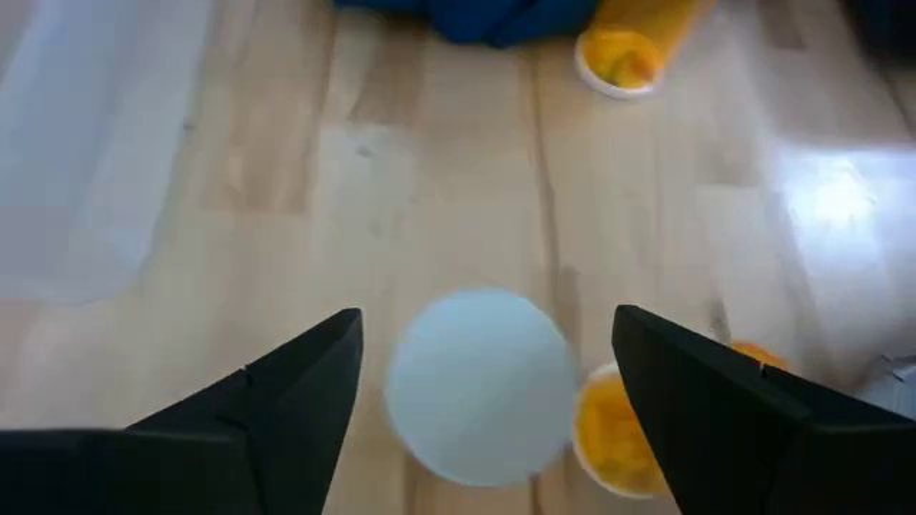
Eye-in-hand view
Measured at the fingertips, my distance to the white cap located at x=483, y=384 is 1.4cm.
